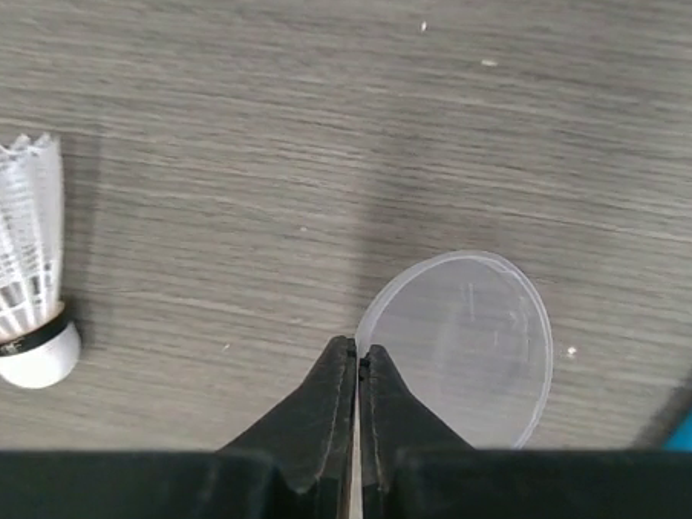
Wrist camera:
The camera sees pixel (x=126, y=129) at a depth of twenty centimetres.
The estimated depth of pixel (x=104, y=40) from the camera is nineteen centimetres.
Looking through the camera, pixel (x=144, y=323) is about twenty-one centimetres away.
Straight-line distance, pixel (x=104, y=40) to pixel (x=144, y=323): nine centimetres.
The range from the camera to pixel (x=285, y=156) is nineteen centimetres.
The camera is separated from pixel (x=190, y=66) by nineteen centimetres.
